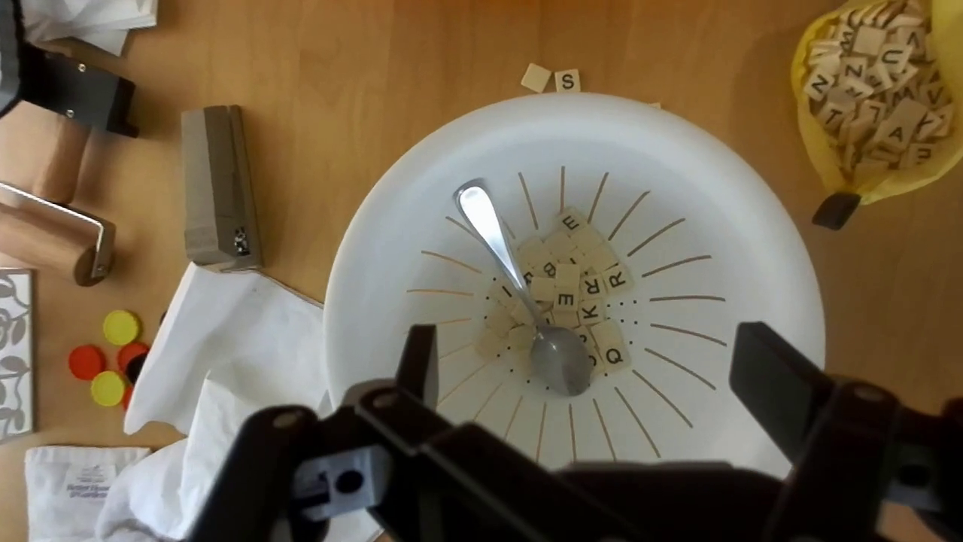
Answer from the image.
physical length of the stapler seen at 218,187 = 13.5 centimetres
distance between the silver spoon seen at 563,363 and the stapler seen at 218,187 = 30.7 centimetres
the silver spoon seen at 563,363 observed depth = 41.2 centimetres
